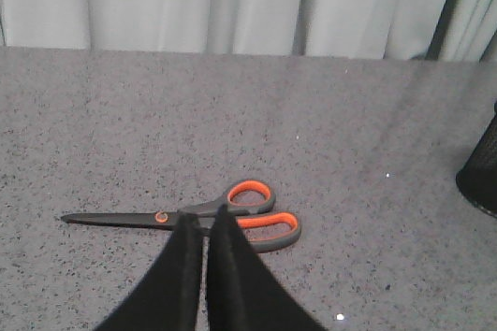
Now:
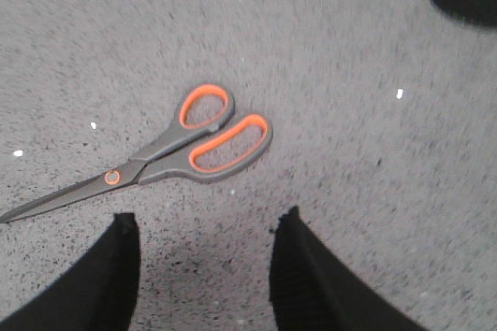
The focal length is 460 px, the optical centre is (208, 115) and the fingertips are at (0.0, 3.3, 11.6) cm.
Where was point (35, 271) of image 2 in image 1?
[74, 263]
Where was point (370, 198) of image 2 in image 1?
[373, 311]
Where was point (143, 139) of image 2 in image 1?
[193, 203]
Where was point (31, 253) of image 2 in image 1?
[77, 249]
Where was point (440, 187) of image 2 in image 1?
[438, 325]
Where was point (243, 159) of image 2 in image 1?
[270, 240]
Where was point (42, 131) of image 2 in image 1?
[118, 172]
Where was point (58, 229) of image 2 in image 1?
[104, 240]
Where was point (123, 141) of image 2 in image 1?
[176, 199]
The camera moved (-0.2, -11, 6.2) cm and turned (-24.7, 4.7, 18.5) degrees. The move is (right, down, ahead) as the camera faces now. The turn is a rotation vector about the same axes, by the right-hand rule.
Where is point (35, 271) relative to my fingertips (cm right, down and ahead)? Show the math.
Same point in image 1: (74, 263)
Lens distortion: small
Without the rotation = (74, 263) rotated by (24.7, -4.7, -18.5) degrees = (63, 103)
Shift in y = 103 - 271 = -168 px
Pixels from centre = 103 - 115 = -12 px
Depth = (focal length * move down - pixels from centre * move ahead) / shift = (460 * (-11) - (-12) * 6.2) / (-168) = (-5060 - (-74.4)) / (-168) = -4985.6 / (-168) = 29.7 cm
Right of the camera = (x - centre x) * depth / focal length = (35 - 208) * 29.7 / 460 = -11.2 cm
Down from the camera = (y - centre y) * depth / focal length = (271 - 115) * 29.7 / 460 = 10.1 cm
From the fingertips = (right, down, depth) - fingertips = (-11.2, 10.1, 29.7) - (0.0, 3.3, 11.6) = (-11.2, 6.8, 18.1) cm
Between the fingers? no
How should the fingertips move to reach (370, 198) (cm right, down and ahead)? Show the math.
Same point in image 1: (373, 311)
Lens distortion: small
Without the rotation = (373, 311) rotated by (24.7, -4.7, -18.5) degrees = (342, 53)
Shift in y = 53 - 198 = -145 px
Pixels from centre = 53 - 115 = -62 px
Depth = (focal length * move down - pixels from centre * move ahead) / shift = (460 * (-11) - (-62) * 6.2) / (-145) = (-5060 - (-384.4)) / (-145) = -4675.6 / (-145) = 32.2 cm
Right of the camera = (x - centre x) * depth / focal length = (370 - 208) * 32.2 / 460 = 11.3 cm
Down from the camera = (y - centre y) * depth / focal length = (198 - 115) * 32.2 / 460 = 5.8 cm
From the fingertips = (right, down, depth) - fingertips = (11.3, 5.8, 32.2) - (0.0, 3.3, 11.6) = (11.3, 2.5, 20.6) cm
Between the fingers? no
